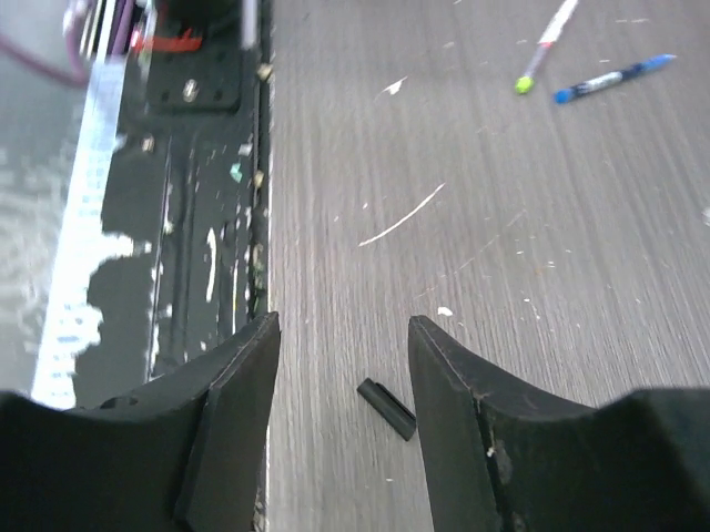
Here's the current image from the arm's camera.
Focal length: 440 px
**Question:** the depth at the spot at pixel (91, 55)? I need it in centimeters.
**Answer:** About 35.1 centimeters.

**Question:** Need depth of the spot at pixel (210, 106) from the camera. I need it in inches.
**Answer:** About 13.0 inches.

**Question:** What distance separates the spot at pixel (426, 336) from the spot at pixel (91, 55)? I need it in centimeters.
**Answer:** About 38.1 centimeters.

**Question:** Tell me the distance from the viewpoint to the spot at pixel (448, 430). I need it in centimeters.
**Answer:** About 8.9 centimeters.

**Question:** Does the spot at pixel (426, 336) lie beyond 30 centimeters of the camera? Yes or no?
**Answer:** No.

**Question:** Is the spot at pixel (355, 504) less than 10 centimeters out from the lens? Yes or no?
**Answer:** No.

